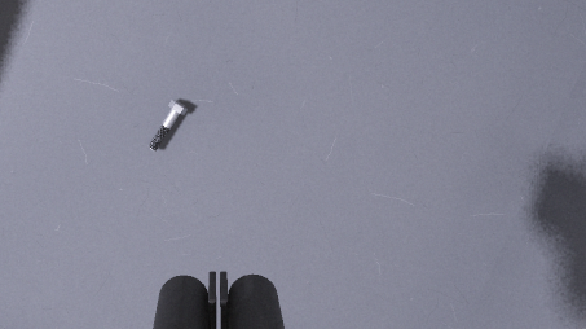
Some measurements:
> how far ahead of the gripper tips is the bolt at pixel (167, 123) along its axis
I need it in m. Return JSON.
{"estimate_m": 0.142}
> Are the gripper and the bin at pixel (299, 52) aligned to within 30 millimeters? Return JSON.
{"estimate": false}
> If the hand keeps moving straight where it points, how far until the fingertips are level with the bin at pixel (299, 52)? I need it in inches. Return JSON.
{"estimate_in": 5.9}
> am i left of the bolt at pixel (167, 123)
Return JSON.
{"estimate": false}
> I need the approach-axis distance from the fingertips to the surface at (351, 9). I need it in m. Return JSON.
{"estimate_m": 0.149}
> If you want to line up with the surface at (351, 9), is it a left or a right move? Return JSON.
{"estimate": "right"}
